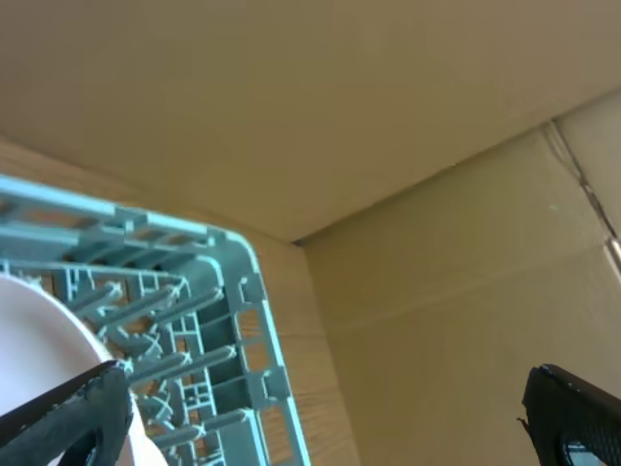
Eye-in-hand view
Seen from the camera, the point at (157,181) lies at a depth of 48.7 centimetres.
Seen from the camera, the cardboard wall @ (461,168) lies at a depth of 64.7 centimetres.
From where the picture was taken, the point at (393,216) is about 69.7 centimetres away.
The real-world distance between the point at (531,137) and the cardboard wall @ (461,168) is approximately 10.7 centimetres.
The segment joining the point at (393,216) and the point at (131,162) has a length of 41.6 centimetres.
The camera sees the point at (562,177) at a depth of 56.7 centimetres.
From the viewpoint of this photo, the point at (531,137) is 59.8 centimetres away.
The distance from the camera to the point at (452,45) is 38.9 centimetres.
